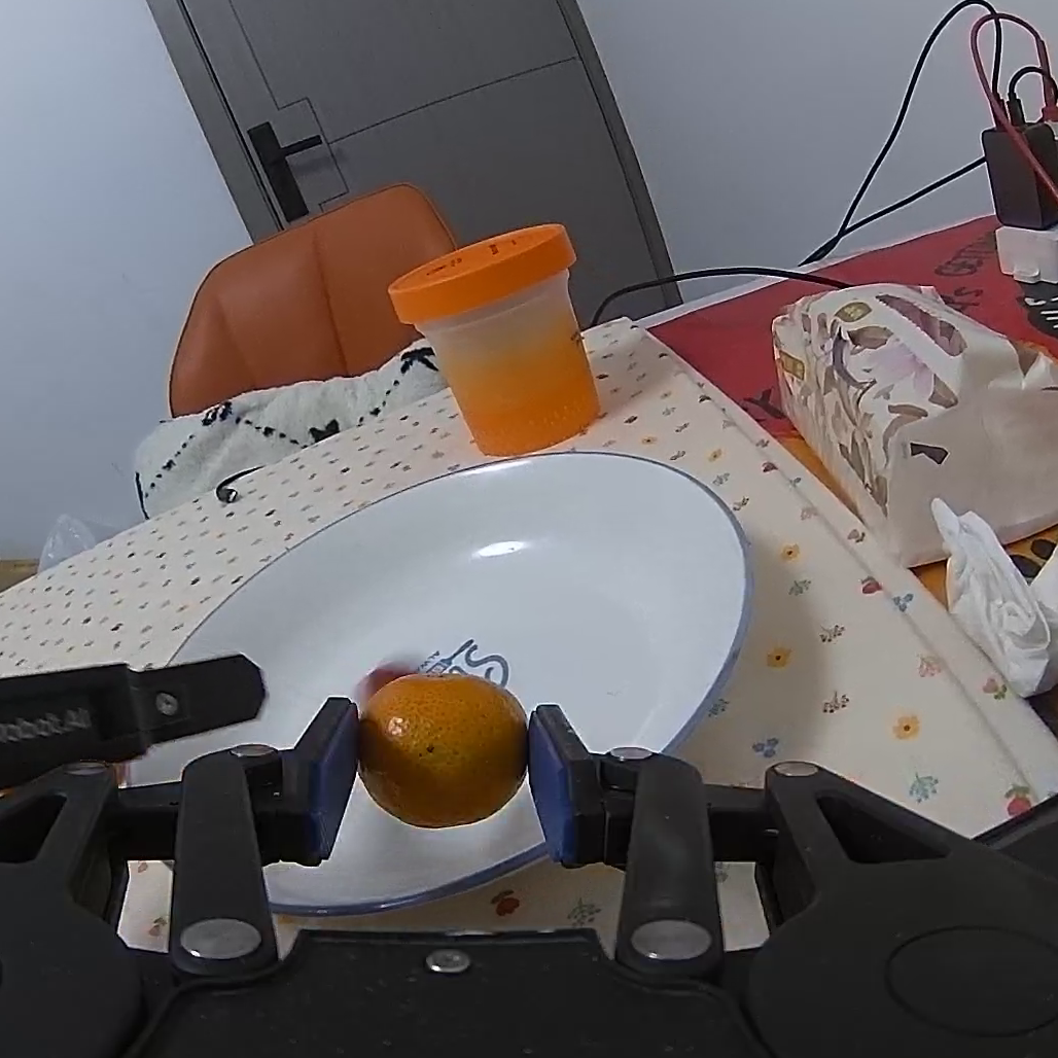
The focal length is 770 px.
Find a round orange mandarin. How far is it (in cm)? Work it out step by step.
Location: (442, 749)
Opposite edges: (442, 673), (442, 829)
Size in pixels = 829 - 673 = 156 px
Actual size ≈ 2.8 cm
Distance = focal length * actual size / size in pixels = 770 * 2.8 / 156 = 13.8 cm
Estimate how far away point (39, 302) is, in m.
1.600
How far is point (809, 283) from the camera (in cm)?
49.3
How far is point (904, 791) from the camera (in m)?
0.156
